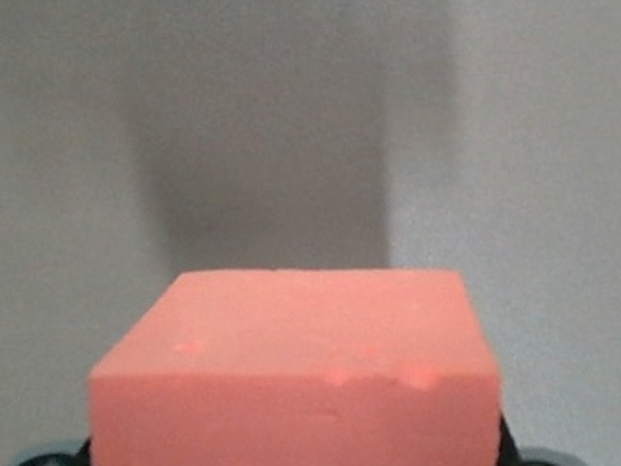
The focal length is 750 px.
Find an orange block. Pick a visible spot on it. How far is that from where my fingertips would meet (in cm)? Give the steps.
Where the fingertips would meet: at (314, 428), depth ≈ 16.4 cm
Orange block: at (297, 422), depth ≈ 11.0 cm
Forward = object depth - fingertip depth = 11.0 - 16.4 = -5.4 cm
Right of the fingertips ≈ 0.1 cm
Down from the fingertips ≈ -2.1 cm
Total distance = sqrt(forward^2 + right^2 + down^2) = sqrt((-5.4)^2 + 0.1^2 + (-2.1)^2) = 5.8 cm
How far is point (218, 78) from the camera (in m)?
0.223
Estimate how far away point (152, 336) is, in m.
0.127
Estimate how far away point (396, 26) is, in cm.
22.3
